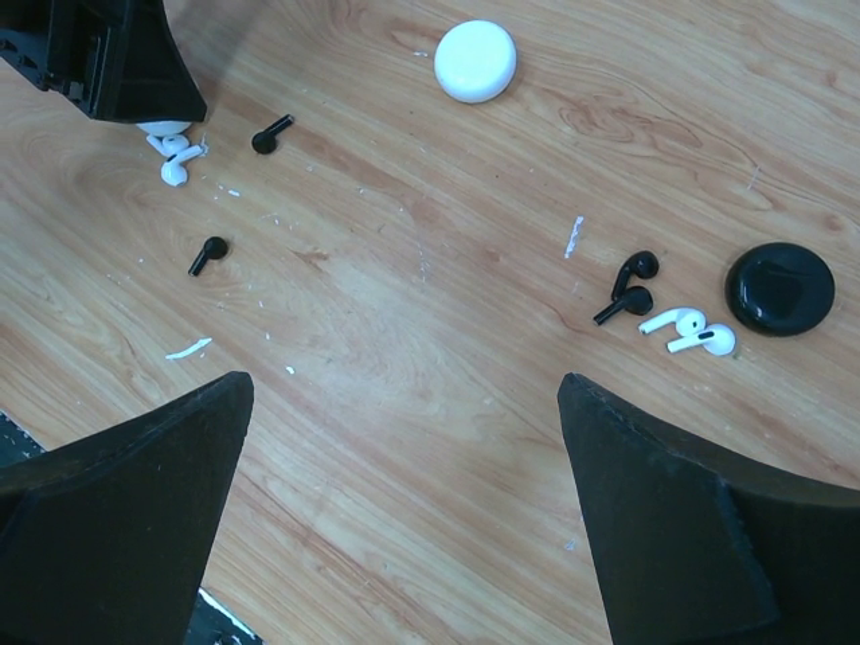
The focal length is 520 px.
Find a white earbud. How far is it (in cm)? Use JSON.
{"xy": [718, 339], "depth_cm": 27.1}
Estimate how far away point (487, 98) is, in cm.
31.5
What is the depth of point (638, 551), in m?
0.10
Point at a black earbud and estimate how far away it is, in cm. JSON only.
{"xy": [642, 265], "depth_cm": 28.4}
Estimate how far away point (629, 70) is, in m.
0.31
